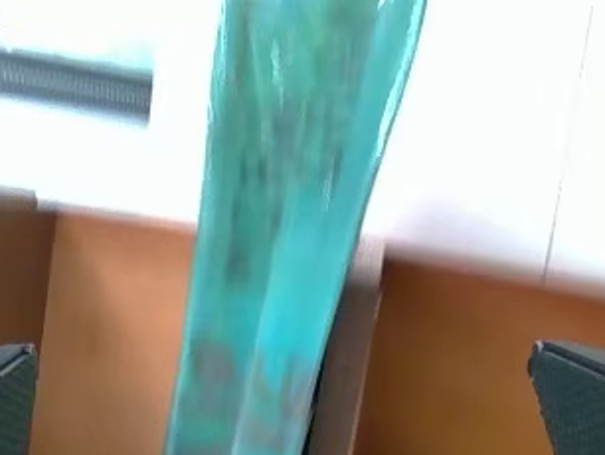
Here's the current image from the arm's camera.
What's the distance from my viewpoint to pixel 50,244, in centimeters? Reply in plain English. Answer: Looks like 31.8 cm.
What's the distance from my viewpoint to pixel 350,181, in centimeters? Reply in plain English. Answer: Looks like 12.2 cm.
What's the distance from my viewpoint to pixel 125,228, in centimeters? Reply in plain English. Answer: Looks like 31.8 cm.
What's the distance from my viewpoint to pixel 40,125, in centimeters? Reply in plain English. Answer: Looks like 77.7 cm.
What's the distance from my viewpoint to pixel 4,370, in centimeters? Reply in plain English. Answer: Looks like 8.6 cm.
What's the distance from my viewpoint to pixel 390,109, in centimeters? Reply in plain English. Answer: Looks like 12.3 cm.
